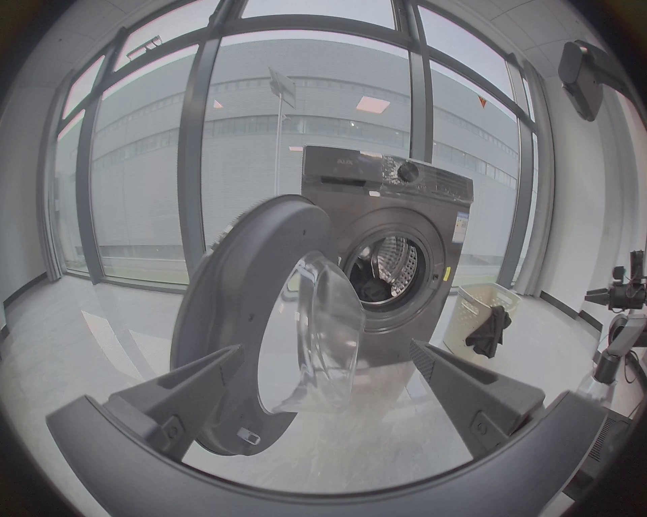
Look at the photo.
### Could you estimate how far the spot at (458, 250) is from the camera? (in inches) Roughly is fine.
roughly 22 inches

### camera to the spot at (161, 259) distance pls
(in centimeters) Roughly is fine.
roughly 111 centimeters

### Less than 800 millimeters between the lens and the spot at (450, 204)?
yes

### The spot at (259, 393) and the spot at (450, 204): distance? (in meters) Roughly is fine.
roughly 0.68 meters

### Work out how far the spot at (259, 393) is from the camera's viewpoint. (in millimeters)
roughly 168 millimeters

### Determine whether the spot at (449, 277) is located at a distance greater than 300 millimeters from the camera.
yes

